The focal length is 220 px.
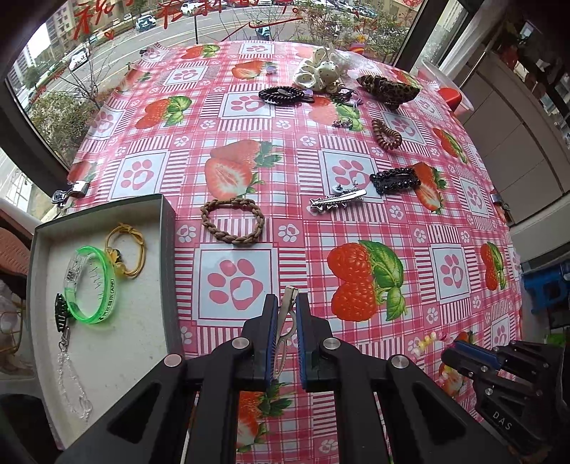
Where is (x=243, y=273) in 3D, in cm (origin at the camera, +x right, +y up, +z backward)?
(-3.8, -2.6, -18.9)

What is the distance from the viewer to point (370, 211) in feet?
0.750

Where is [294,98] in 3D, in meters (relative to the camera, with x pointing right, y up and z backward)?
(0.011, 0.210, -0.269)

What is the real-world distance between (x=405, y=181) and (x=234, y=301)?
23.8 cm

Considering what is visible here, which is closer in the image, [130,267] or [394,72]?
[130,267]

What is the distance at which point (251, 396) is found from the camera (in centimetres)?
15.5

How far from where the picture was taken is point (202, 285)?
0.181 meters

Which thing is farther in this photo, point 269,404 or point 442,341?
point 442,341

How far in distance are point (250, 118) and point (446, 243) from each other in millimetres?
303

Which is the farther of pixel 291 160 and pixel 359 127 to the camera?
pixel 359 127

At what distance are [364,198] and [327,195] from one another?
4.4cm

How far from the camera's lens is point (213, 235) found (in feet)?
0.633

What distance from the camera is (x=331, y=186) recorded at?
0.760 ft

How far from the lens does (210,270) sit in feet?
0.610

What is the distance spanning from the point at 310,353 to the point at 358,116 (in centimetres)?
33.0

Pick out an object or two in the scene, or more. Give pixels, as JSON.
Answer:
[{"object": "metal clip", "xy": [288, 314]}]

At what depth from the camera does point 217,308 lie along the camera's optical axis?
6.92 inches

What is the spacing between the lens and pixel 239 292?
0.183 metres
